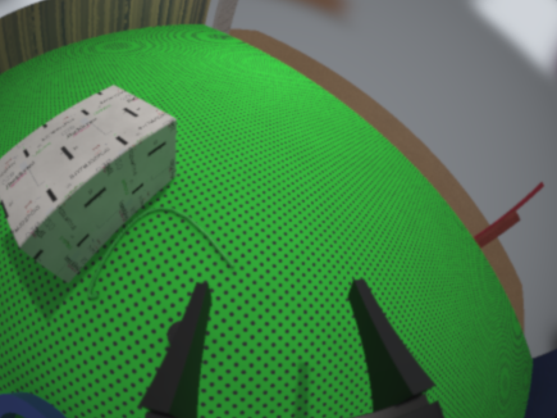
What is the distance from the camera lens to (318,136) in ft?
1.154

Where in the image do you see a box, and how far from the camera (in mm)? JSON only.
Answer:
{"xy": [85, 177], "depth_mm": 102}

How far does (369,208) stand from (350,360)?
19.9 cm

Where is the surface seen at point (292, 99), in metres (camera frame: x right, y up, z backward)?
(0.030, 0.217, -0.405)

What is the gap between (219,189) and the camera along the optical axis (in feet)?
0.739

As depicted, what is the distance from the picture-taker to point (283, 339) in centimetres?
16.3

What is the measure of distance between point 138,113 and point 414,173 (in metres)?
0.497

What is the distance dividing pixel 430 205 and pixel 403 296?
0.788ft

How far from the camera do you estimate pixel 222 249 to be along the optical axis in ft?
0.624

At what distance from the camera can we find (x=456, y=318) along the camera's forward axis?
241mm

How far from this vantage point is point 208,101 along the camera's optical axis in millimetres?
309

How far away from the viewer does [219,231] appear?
19.9 centimetres

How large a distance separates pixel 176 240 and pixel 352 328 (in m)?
0.185

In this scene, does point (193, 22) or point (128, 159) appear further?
point (193, 22)

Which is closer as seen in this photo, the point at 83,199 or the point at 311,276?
the point at 83,199

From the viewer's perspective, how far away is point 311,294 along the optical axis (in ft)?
0.641

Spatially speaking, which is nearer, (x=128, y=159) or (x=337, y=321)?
(x=128, y=159)

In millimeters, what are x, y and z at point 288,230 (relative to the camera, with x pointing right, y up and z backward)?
(11, -22, -227)
